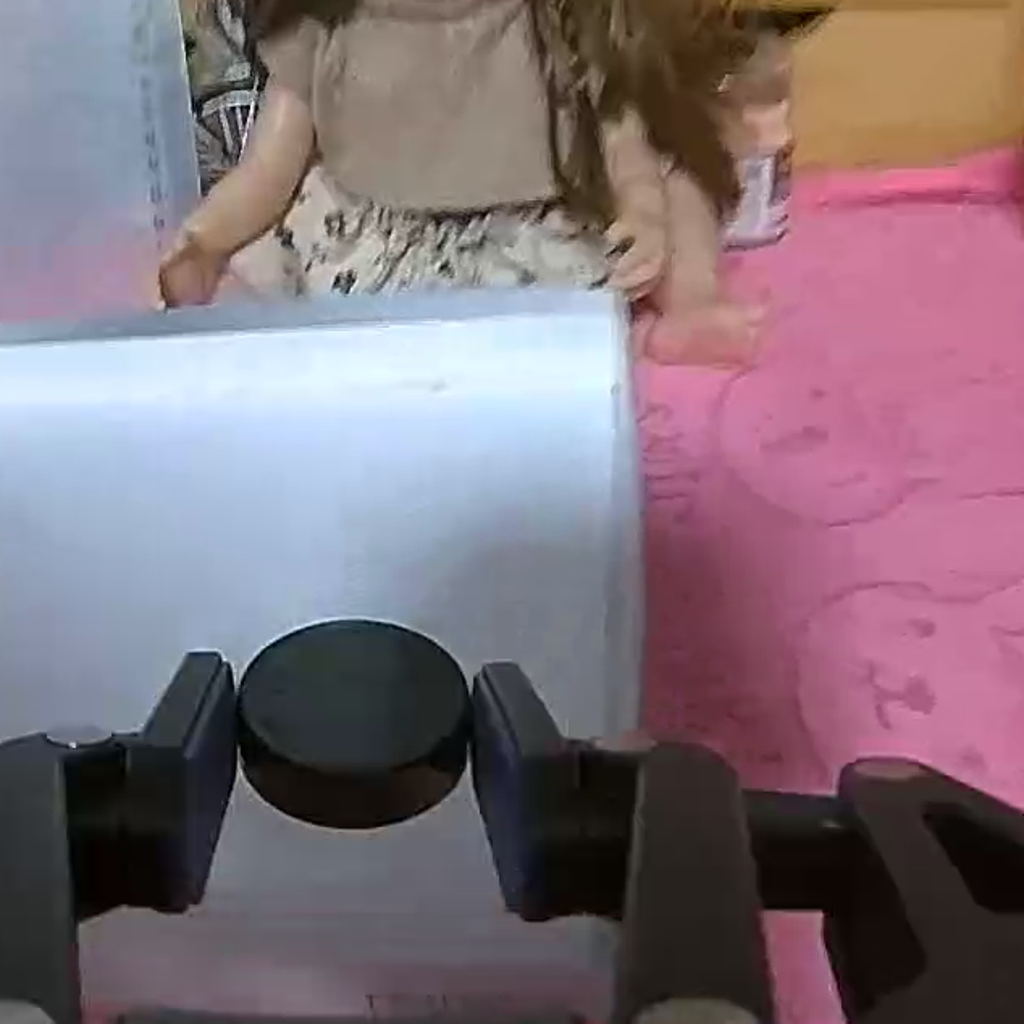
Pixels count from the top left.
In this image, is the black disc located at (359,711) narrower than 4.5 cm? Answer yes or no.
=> yes
